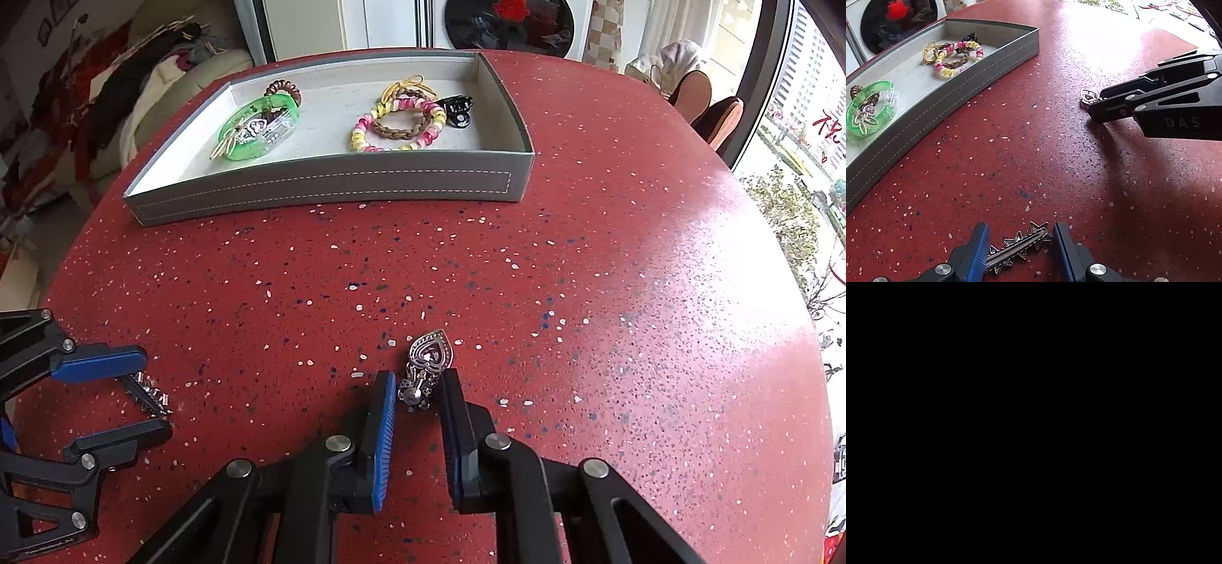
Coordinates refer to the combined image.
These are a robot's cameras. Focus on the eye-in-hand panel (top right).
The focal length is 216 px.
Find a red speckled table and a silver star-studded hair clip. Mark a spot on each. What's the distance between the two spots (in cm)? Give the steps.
Red speckled table: at (1054, 158), depth ≈ 16.0 cm
Silver star-studded hair clip: at (1019, 247), depth ≈ 12.2 cm
Difference across the image ≈ 6.0 cm
Depth difference = 16.0 - 12.2 = 3.8 cm
Total distance = sqrt(difference across the image^2 + depth difference^2) = sqrt(6.0^2 + 3.8^2) = 7.1 cm
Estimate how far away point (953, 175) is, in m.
0.16
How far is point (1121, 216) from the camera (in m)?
0.13
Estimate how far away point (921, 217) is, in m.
0.14
